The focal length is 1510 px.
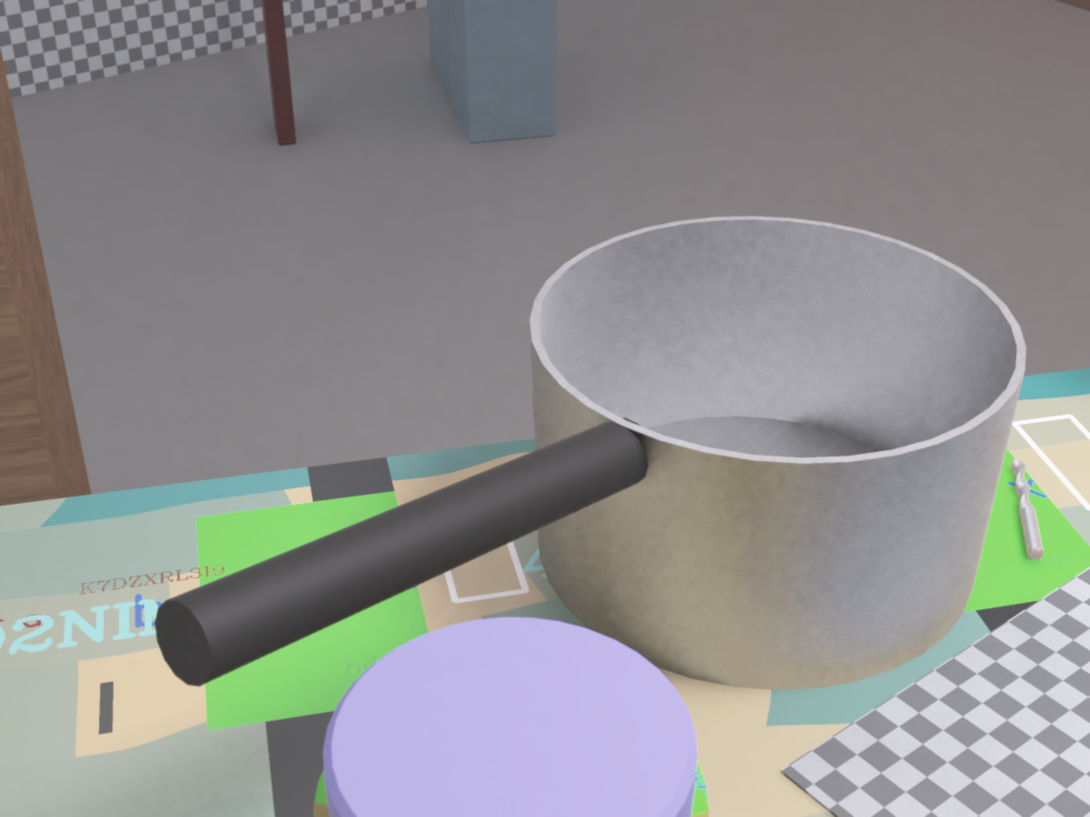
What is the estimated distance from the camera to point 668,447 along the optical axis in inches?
18.31

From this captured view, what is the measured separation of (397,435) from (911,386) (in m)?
1.50

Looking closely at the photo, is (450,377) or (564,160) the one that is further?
(564,160)

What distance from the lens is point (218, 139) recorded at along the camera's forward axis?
290.1 centimetres

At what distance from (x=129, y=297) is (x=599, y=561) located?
199.3cm

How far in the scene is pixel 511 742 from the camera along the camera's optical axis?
331 mm

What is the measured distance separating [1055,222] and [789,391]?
213.4cm

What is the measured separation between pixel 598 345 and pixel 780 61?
9.191 feet

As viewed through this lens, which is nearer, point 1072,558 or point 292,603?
point 292,603

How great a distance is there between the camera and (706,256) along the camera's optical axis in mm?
601

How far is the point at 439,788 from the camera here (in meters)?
0.32

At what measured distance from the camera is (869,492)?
464 mm

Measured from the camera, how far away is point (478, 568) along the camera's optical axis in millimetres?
563

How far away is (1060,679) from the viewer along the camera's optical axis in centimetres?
51.1

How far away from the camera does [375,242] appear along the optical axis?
2533 mm

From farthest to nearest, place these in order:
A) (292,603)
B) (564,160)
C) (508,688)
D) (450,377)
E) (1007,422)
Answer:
(564,160)
(450,377)
(1007,422)
(292,603)
(508,688)

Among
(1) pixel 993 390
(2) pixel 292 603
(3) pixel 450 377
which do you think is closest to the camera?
(2) pixel 292 603

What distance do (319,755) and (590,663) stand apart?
0.16 meters

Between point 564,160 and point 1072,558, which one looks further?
point 564,160

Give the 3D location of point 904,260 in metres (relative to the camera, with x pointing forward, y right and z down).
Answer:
(0.577, 0.137, -0.056)

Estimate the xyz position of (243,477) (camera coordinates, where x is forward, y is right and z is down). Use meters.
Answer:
(0.612, -0.122, 0.028)

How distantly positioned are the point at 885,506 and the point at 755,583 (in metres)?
0.05

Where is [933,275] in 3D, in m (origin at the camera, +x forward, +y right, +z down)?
(0.569, 0.146, -0.050)
